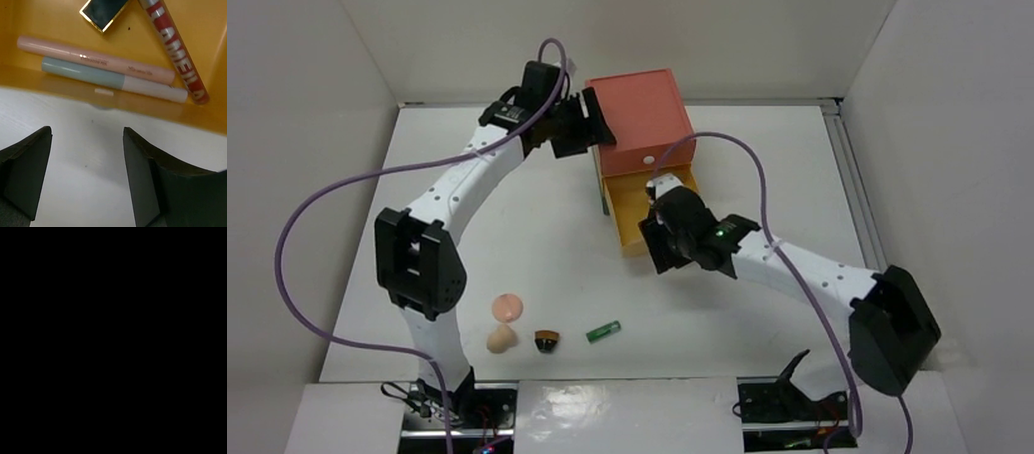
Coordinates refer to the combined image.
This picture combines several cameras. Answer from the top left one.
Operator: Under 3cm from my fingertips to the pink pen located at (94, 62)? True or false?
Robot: false
